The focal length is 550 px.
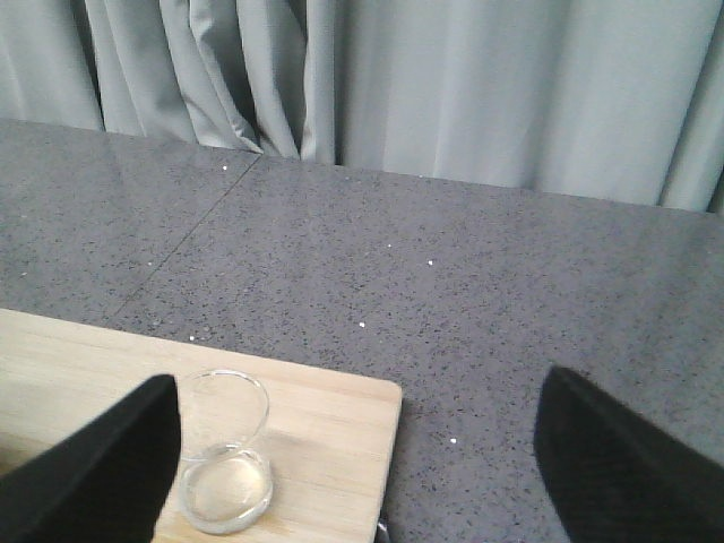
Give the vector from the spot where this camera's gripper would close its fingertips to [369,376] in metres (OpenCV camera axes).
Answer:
(0.001, 0.045, 0.247)

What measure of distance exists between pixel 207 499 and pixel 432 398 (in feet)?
0.482

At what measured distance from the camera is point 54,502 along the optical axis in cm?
6.9

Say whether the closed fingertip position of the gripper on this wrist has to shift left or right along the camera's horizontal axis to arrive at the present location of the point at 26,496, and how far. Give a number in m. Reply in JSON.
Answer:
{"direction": "left", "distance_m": 0.044}

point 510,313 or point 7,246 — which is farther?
point 7,246

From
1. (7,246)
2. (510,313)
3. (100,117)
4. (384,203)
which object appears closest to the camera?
(510,313)

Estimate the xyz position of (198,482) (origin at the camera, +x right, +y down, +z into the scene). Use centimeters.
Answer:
(-8.2, 10.9, 27.3)

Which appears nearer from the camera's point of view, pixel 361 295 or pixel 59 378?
pixel 59 378

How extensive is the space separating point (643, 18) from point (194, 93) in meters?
0.453

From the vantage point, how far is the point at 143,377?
331 mm

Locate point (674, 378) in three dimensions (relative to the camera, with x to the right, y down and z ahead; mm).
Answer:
(207, 80, 376)

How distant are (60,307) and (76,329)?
0.057 m

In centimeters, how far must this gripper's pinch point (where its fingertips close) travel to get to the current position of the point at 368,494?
17.8

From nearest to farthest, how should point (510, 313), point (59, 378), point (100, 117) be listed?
point (59, 378) < point (510, 313) < point (100, 117)

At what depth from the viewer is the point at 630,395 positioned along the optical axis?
1.186ft

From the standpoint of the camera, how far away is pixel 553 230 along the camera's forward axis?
529mm

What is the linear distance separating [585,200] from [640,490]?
1.789 feet

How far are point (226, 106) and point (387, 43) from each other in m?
0.185

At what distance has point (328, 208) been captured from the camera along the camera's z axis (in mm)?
545

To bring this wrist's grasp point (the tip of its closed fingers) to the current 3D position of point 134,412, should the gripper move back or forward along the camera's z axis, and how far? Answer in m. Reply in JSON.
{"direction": "back", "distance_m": 0.023}

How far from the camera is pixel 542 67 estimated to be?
0.535m

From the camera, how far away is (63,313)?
1.318 feet

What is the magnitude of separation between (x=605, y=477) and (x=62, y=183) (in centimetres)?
59.2

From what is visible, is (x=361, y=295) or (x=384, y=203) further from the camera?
(x=384, y=203)

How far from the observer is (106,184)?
56.3 cm

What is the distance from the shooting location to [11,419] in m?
0.304

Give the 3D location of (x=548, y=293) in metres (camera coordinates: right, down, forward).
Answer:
(0.146, 0.027, 0.447)
